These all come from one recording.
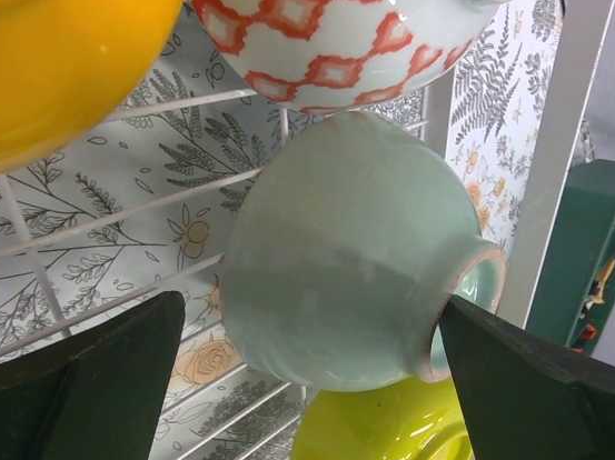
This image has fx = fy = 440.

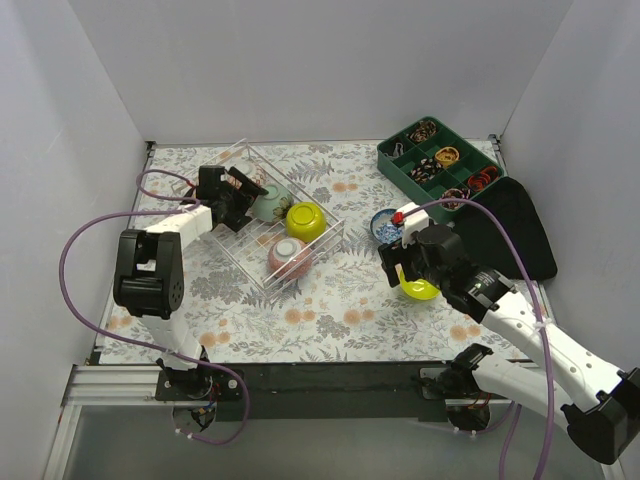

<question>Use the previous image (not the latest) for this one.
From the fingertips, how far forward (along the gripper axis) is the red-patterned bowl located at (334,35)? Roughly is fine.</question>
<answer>About 1in.</answer>
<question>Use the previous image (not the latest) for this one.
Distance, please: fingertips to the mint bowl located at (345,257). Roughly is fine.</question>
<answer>The mint bowl located at (345,257) is 1in away.</answer>
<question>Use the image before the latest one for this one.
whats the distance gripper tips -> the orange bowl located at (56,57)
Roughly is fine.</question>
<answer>approx 4in</answer>
